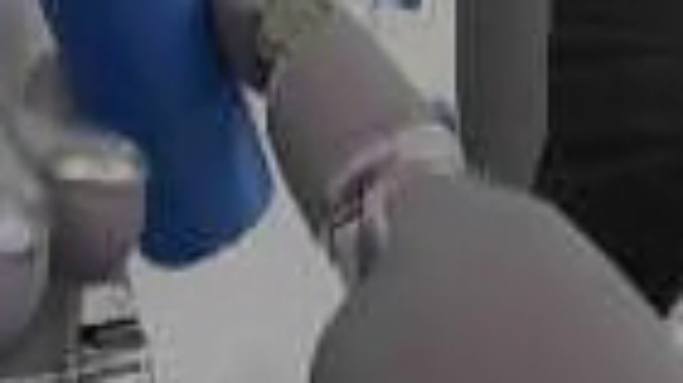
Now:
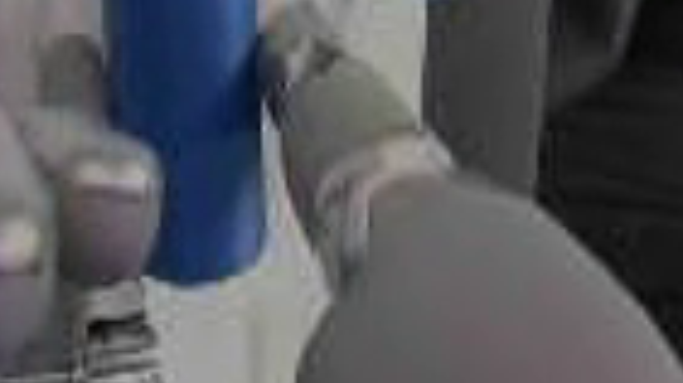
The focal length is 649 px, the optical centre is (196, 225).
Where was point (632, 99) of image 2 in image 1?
out of view
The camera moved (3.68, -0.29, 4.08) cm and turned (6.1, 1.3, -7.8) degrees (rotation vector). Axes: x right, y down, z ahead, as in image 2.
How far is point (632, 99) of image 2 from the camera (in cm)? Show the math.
Same point in image 1: out of view, so can't triangulate
Depth by eye ≈ 226.8 cm
